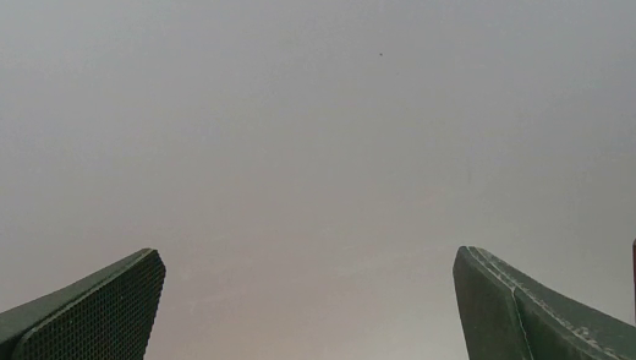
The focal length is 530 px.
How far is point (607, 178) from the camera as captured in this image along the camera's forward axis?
703mm

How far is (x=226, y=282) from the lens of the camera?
66.5 centimetres

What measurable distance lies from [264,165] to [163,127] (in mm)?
124

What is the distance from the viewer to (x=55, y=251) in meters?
0.63

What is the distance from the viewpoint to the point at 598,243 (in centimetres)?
72.4

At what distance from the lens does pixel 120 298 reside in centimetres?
12.0

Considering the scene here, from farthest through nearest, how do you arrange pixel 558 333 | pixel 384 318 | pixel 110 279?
pixel 384 318
pixel 110 279
pixel 558 333

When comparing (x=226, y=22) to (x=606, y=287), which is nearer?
(x=226, y=22)

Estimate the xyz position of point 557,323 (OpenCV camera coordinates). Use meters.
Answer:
(0.040, 0.024, 0.087)

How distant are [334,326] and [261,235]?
0.16m

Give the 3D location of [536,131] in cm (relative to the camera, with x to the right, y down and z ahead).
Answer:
(28.2, -6.2, 67.4)

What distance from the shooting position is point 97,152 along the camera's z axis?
61.1 centimetres

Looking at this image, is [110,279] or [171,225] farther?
[171,225]

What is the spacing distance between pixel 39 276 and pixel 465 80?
1.853ft

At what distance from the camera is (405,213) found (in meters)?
0.68

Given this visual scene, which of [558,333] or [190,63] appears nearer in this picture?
[558,333]

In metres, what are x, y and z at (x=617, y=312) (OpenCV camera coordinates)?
(0.439, 0.195, 0.754)

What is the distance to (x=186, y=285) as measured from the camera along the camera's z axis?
0.66m

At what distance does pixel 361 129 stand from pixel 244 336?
30.5 cm

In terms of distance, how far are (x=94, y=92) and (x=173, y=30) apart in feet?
0.37

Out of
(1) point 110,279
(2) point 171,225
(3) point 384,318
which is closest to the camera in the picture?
(1) point 110,279

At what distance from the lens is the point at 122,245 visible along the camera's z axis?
25.15 inches
